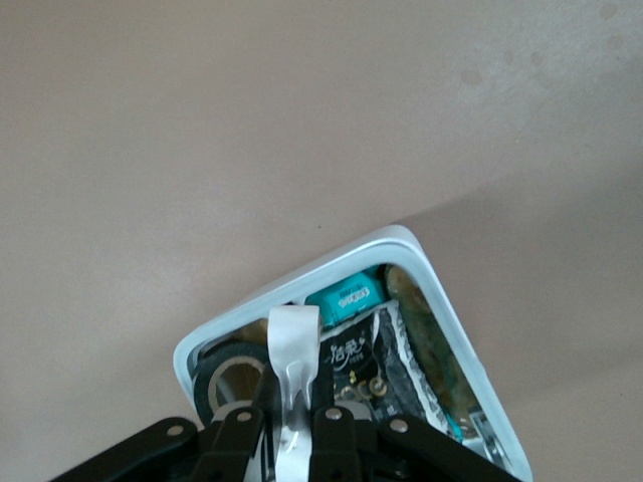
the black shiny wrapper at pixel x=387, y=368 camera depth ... 182 mm.
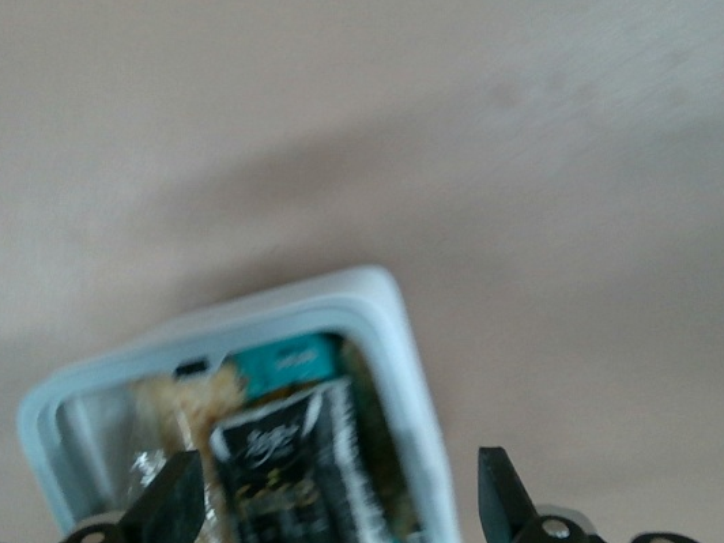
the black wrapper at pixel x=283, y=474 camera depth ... 189 mm.
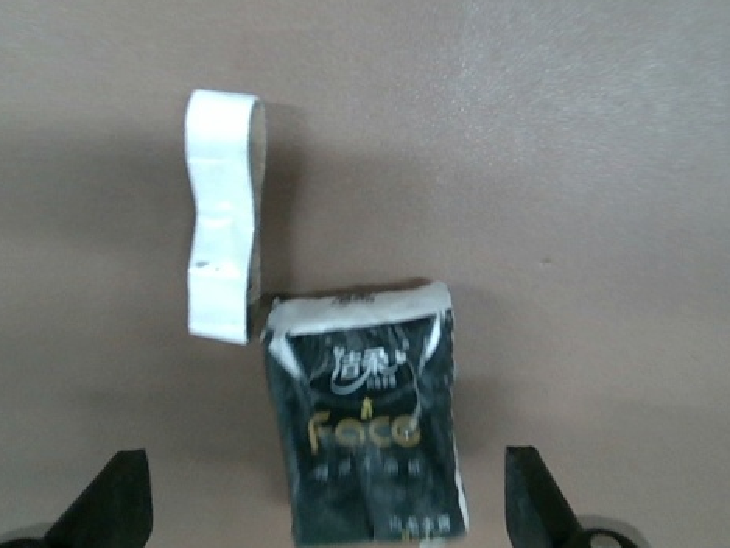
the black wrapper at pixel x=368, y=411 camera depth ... 165 mm.
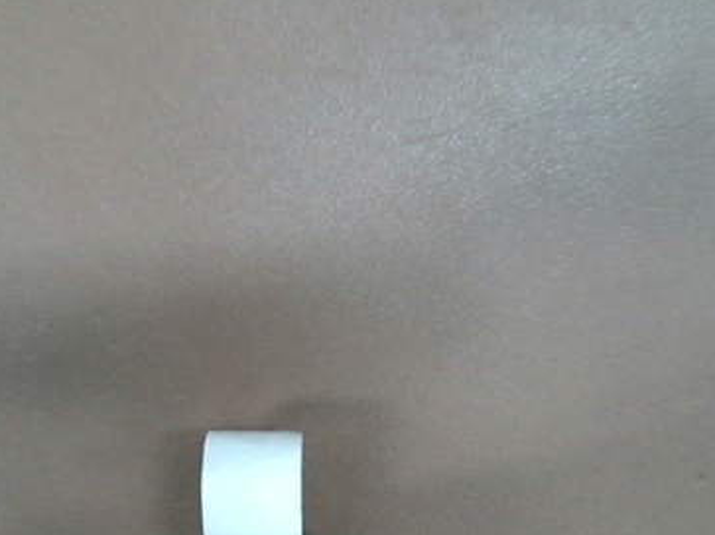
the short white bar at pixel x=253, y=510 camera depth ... 141 mm.
